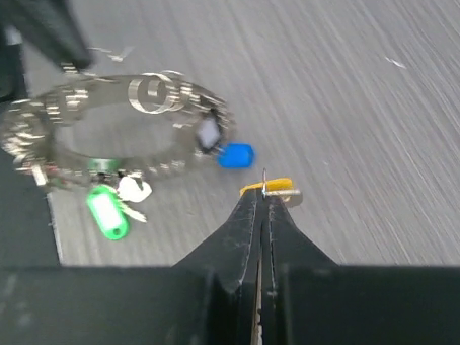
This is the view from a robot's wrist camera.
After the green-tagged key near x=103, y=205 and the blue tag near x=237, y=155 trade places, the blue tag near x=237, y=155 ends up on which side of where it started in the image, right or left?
left
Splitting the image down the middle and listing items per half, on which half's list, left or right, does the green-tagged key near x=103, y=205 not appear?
right
